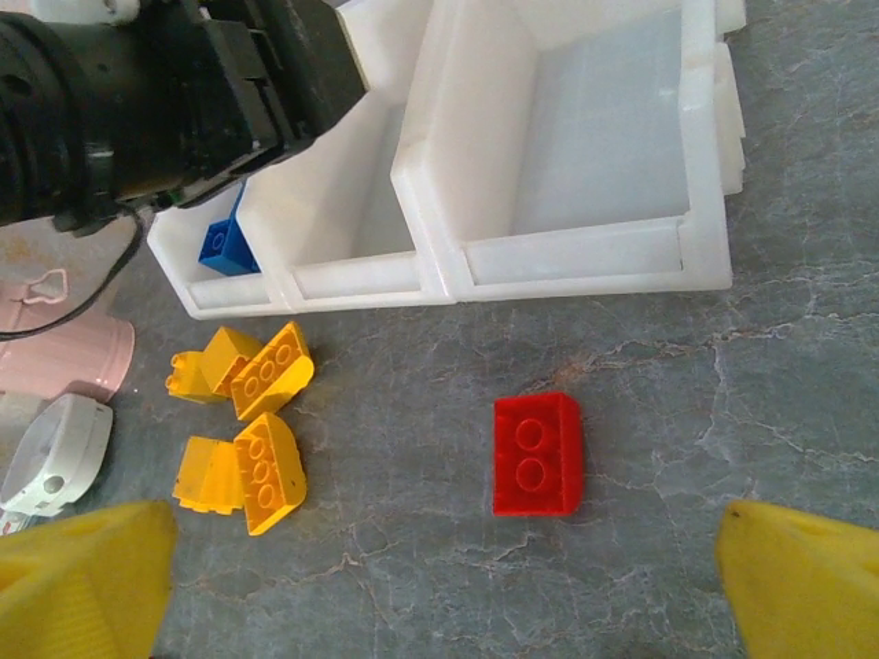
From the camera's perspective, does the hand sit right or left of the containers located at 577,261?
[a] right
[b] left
b
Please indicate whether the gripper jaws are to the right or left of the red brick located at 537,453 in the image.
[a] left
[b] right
a
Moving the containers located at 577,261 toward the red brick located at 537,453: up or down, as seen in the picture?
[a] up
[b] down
b
